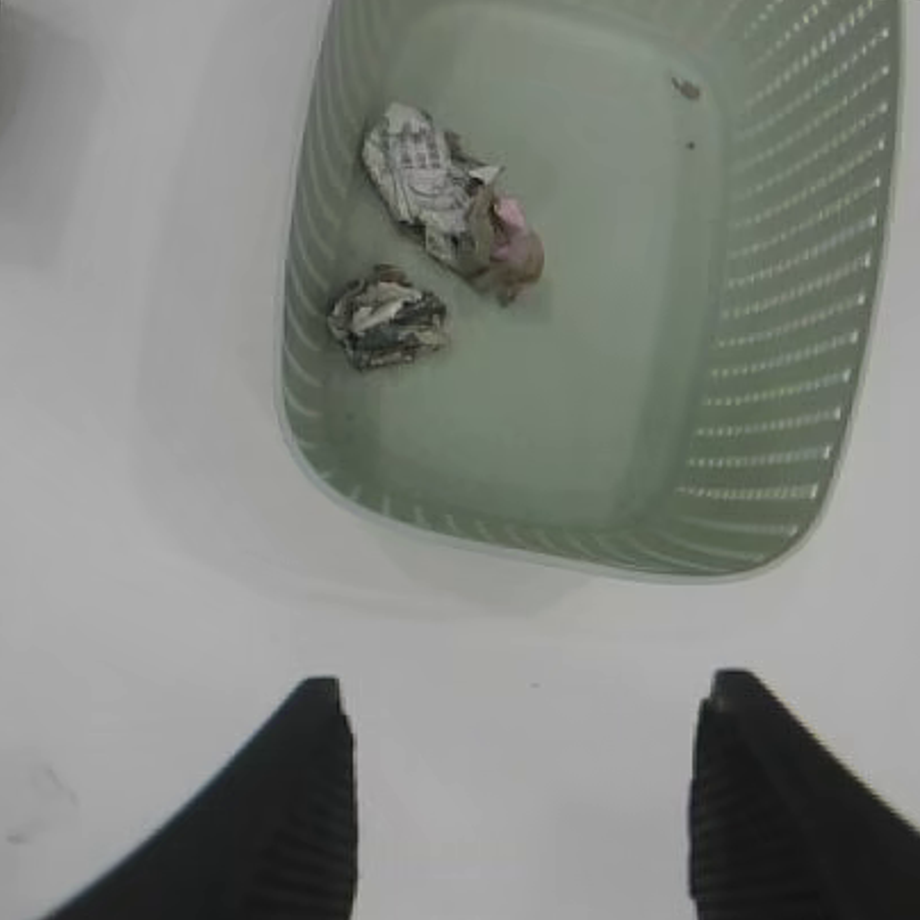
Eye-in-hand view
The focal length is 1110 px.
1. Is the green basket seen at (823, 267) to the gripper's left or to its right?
right
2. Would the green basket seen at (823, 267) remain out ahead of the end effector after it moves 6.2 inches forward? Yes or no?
yes
